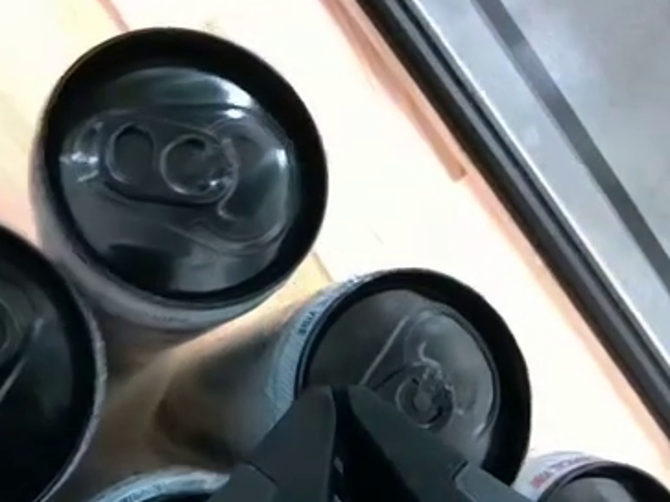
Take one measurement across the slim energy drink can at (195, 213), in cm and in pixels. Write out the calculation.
Physical span ≈ 5.5 cm
Edges: (103, 45), (247, 309)
Span in pixels = √((247 − 103)² + (309 − 45)²) = 301 px
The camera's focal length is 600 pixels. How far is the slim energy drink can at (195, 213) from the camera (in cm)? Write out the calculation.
Depth = focal length × physical span / span in pixels = 600 × 5.5 / 301 = 11.0 cm
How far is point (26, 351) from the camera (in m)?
0.097
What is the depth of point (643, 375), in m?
0.394
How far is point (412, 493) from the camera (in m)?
0.067
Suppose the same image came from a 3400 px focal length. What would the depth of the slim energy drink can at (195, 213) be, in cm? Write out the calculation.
Depth = focal length × physical span / span in pixels = 3400 × 5.5 / 301 = 62.1 cm
